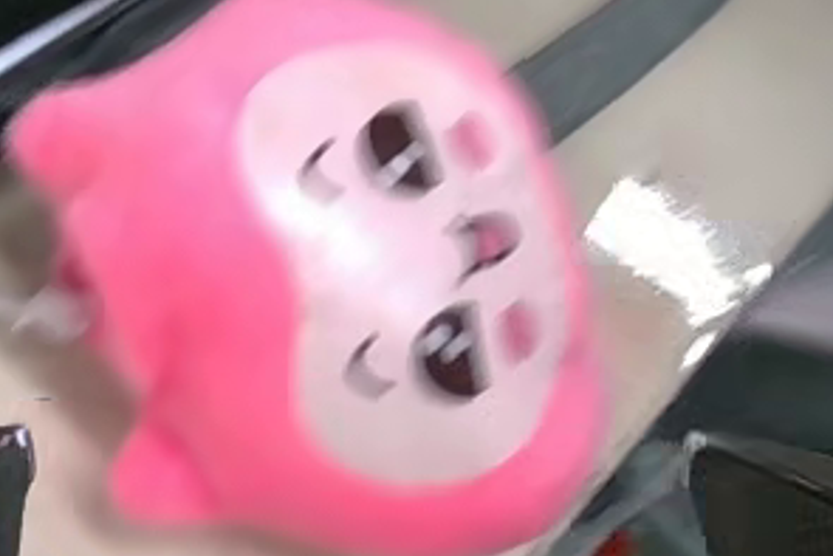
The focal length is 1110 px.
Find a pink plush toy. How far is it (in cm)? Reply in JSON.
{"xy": [320, 249], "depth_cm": 16.1}
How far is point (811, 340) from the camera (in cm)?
53.5
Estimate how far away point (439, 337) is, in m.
0.168
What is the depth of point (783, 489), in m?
0.088
